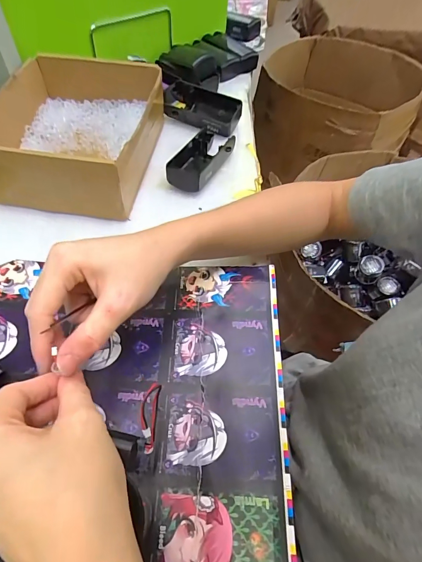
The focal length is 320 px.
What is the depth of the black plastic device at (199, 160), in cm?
40.6
